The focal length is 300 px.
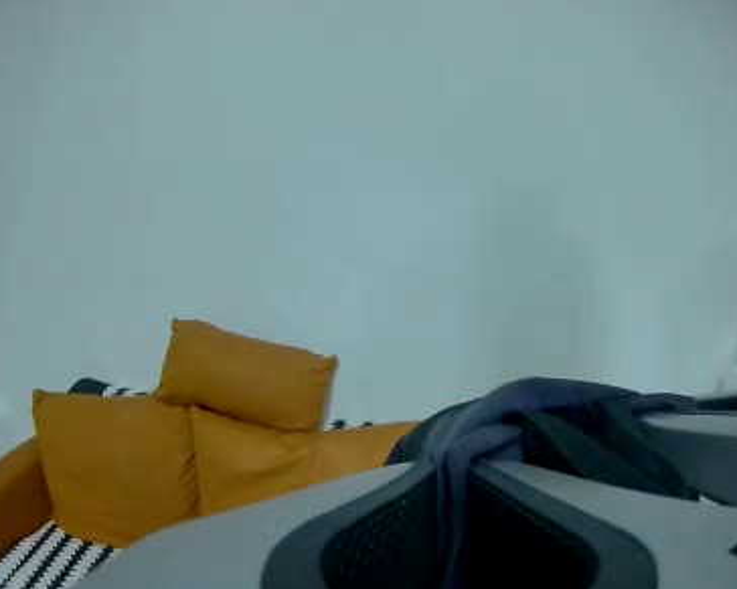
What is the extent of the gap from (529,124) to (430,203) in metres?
0.291

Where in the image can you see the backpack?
(539, 424)

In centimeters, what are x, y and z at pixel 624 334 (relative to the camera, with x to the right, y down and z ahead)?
(62.0, 9.3, 57.6)

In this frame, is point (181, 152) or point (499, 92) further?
point (181, 152)

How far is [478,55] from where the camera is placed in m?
0.561

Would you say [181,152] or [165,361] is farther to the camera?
[181,152]

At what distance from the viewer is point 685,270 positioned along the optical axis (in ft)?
1.763

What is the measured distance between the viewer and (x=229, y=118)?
623mm

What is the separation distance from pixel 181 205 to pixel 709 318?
140.3 centimetres

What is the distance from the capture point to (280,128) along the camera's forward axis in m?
0.617

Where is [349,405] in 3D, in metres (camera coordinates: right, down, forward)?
(-0.048, 0.244, 0.657)

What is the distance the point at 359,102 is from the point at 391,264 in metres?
0.349

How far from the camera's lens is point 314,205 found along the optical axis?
0.625 metres

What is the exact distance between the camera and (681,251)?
535mm

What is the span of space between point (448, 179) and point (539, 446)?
59.2 cm

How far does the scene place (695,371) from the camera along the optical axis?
553 mm

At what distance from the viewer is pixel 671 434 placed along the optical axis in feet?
0.232
